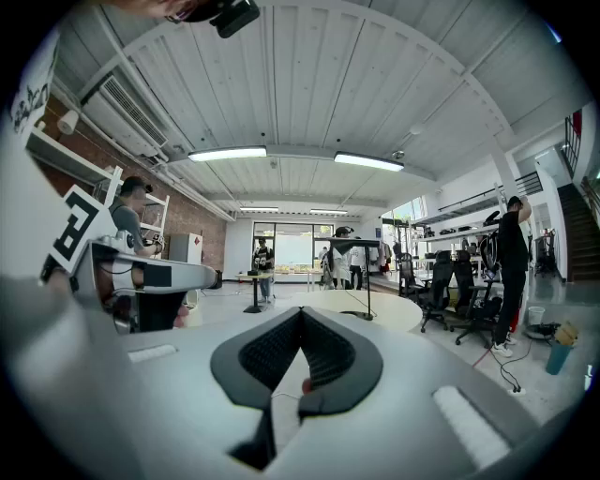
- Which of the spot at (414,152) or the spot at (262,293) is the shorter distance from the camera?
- Looks like the spot at (414,152).
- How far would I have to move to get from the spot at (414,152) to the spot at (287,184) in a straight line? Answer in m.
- approx 2.31 meters
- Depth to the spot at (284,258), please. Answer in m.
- Estimated at 4.19 meters.
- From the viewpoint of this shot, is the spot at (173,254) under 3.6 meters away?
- Yes.
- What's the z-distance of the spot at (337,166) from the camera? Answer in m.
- The spot at (337,166) sits about 2.15 meters away.
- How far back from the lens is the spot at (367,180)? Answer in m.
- The camera is 2.50 meters from the spot at (367,180).
